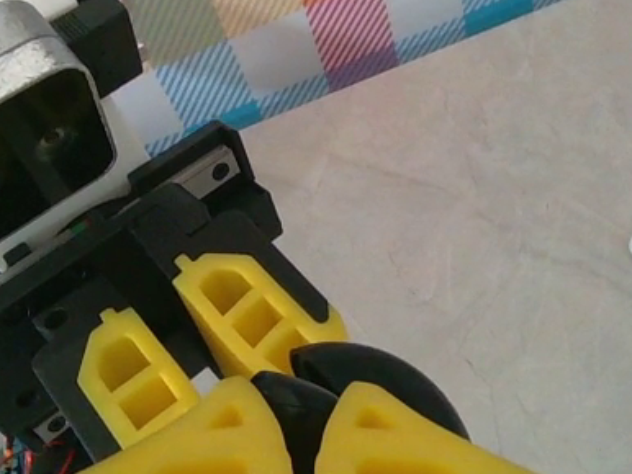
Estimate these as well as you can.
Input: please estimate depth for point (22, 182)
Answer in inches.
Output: 5.2 inches
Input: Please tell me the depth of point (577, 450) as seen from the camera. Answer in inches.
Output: 16.1 inches
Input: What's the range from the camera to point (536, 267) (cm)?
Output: 49.2 centimeters
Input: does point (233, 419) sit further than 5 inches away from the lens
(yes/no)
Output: no
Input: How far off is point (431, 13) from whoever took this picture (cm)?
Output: 72.1 centimeters
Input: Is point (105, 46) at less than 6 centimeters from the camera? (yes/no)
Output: no
